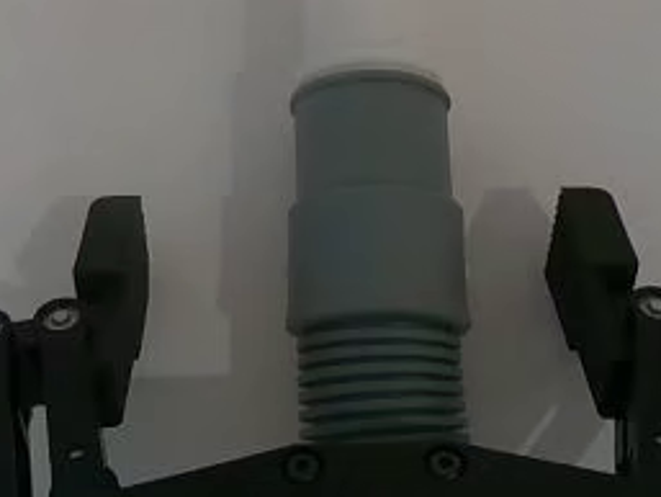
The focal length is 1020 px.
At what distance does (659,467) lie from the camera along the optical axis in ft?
0.433

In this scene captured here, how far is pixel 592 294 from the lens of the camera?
155mm

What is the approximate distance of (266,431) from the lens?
17.9 centimetres

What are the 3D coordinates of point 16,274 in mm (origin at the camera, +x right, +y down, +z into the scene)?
(-57, 4, 186)

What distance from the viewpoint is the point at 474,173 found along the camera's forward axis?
18.3 centimetres

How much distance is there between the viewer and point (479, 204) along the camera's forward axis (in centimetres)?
18.2

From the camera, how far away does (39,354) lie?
14.9cm

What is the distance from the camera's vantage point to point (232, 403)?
18.0cm

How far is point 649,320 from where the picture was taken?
149 mm

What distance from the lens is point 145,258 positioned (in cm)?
16.7
